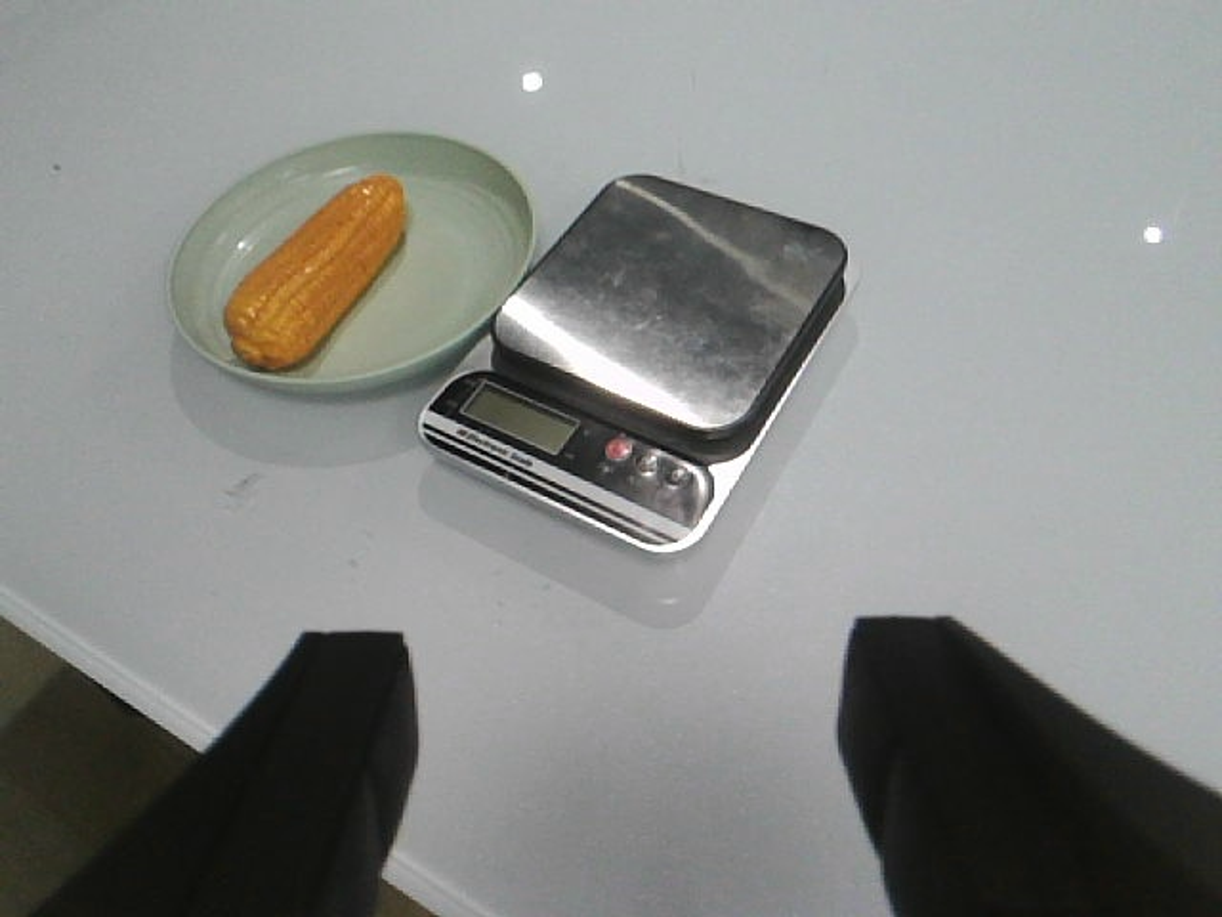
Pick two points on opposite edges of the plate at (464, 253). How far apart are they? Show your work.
Actual span ≈ 19.3 cm
Edges: (173, 307), (533, 220)
Span in pixels = √((533 - 173)² + (307 - 220)²) = 370 px
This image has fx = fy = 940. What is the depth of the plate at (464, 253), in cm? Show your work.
Distance = focal length × actual span / span in pixels = 940 × 19.3 / 370 = 49.0 cm
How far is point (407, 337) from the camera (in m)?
0.490
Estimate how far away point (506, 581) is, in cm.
40.4
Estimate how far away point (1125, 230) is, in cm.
51.1
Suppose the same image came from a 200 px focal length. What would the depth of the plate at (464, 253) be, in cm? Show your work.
Distance = focal length × actual span / span in pixels = 200 × 19.3 / 370 = 10.4 cm
